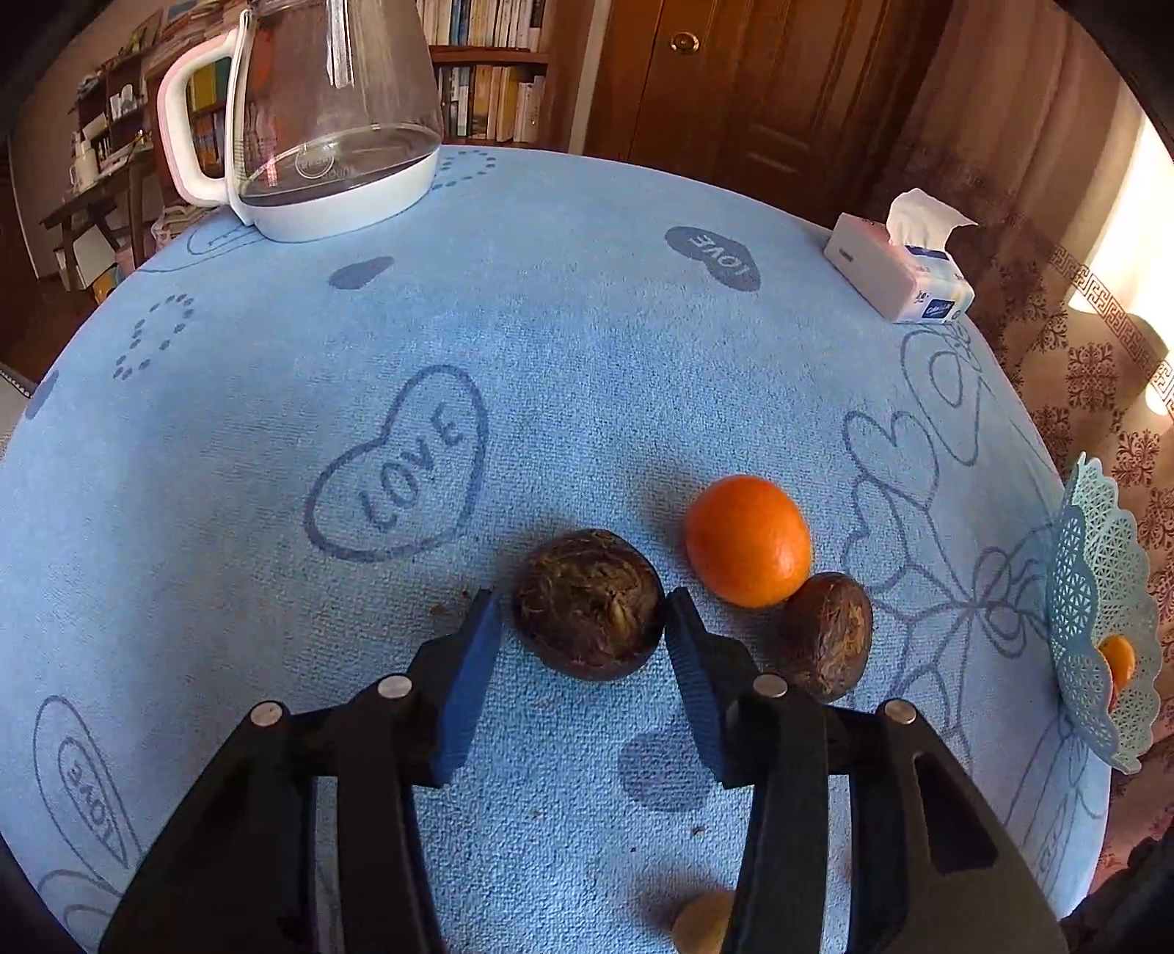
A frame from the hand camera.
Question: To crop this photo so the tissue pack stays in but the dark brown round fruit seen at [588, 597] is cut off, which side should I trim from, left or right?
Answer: left

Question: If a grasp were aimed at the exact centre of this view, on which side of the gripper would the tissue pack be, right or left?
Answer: right

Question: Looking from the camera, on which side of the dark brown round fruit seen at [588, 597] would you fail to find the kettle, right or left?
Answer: right

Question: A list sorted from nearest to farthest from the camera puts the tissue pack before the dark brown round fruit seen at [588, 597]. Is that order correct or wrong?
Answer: wrong

